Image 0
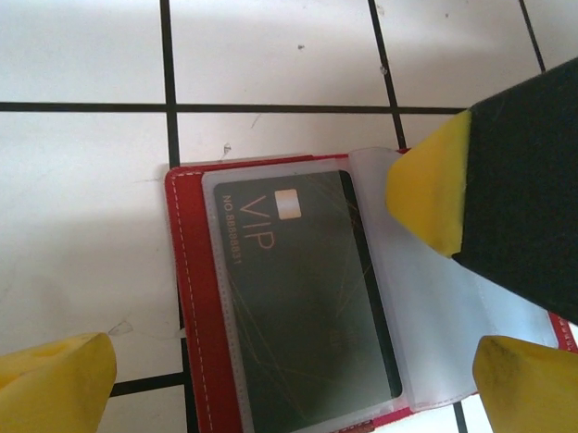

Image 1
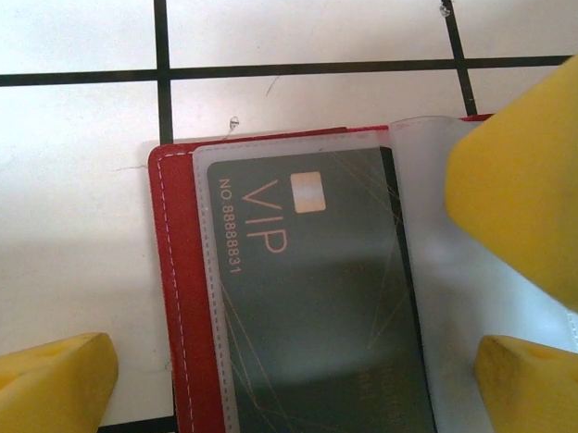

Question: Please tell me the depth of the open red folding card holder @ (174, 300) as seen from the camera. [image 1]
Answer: 94 mm.

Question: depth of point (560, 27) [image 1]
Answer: 134 mm.

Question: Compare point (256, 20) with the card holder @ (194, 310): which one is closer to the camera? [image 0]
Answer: The card holder @ (194, 310).

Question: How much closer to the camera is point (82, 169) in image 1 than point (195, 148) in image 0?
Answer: 38 mm.

